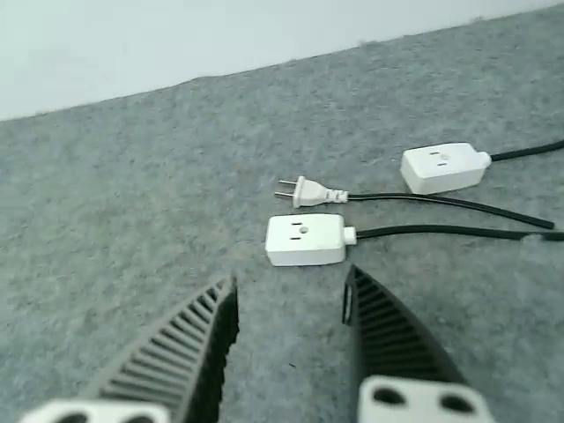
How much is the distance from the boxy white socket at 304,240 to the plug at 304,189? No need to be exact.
Close to 5 centimetres.
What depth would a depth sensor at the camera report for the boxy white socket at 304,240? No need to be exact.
Close to 26 centimetres.
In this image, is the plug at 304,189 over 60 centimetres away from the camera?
Nope
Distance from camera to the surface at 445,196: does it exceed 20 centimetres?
Yep
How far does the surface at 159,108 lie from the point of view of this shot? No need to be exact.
Somewhere near 43 centimetres.
